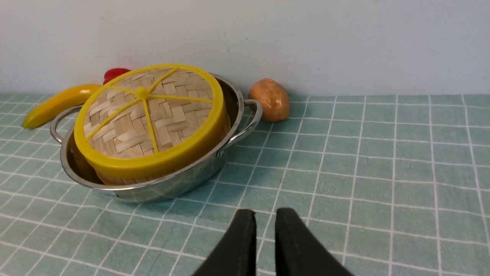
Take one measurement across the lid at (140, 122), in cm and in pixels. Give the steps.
Real size: about 18.1 cm
Edge pixels: (84, 156), (215, 79)
Size in pixels = sqrt((215 - 84)^2 + (156 - 79)^2) = 152 px
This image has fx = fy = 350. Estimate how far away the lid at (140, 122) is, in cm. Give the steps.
Depth = focal length * real size / size in pixels = 350 * 18.1 / 152 = 41.7 cm
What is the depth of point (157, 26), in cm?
51.9
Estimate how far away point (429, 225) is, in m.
0.33
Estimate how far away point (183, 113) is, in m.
0.41
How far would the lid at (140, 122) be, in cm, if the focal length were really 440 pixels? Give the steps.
Depth = focal length * real size / size in pixels = 440 * 18.1 / 152 = 52.4 cm
